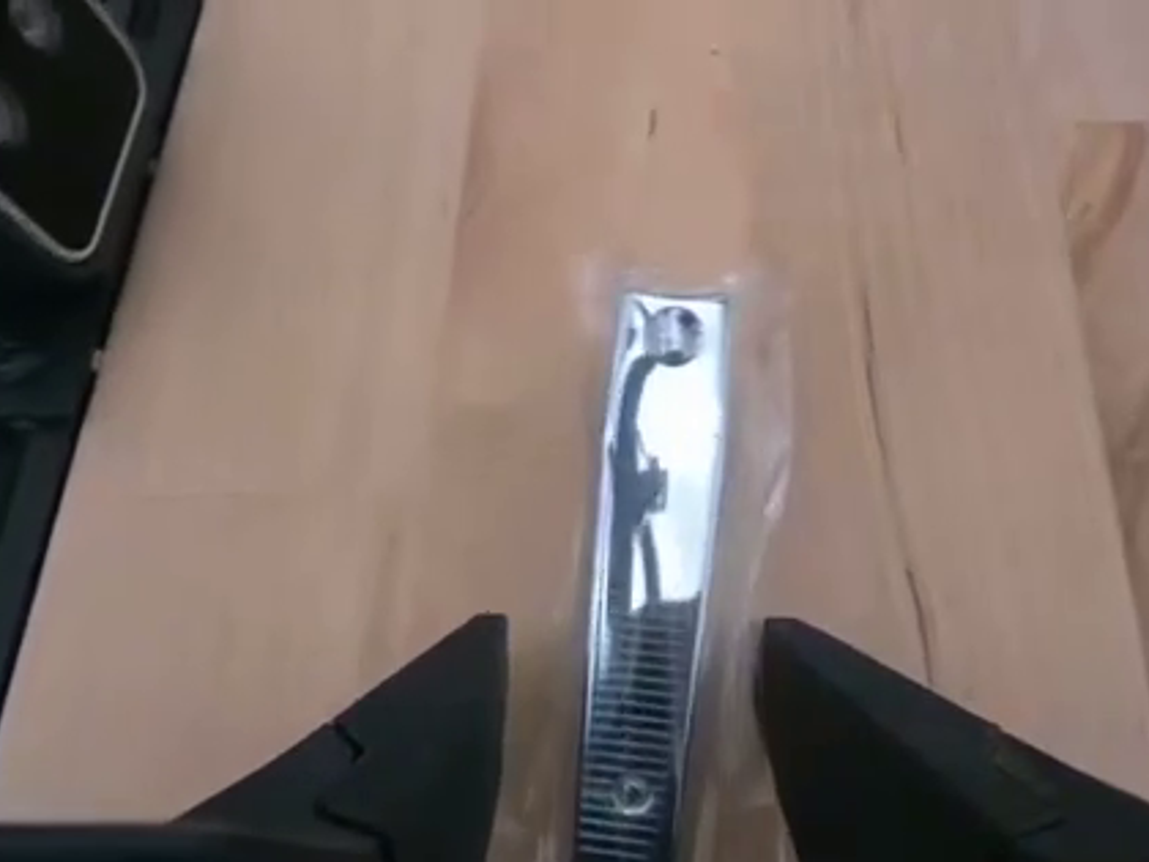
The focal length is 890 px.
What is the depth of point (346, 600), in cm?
12.0
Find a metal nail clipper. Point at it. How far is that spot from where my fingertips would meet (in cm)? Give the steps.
Where the fingertips would meet: at (658, 650), depth ≈ 10.9 cm
Metal nail clipper: at (660, 496), depth ≈ 11.1 cm
Forward = object depth - fingertip depth = 11.1 - 10.9 = 0.2 cm
Right of the fingertips ≈ 0.0 cm
Down from the fingertips ≈ -1.9 cm
Total distance = √(forward² + right² + down²) = √(0.2² + 0.0² + (-1.9)²) = 1.9 cm
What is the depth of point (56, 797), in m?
0.115
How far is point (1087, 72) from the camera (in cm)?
13.8
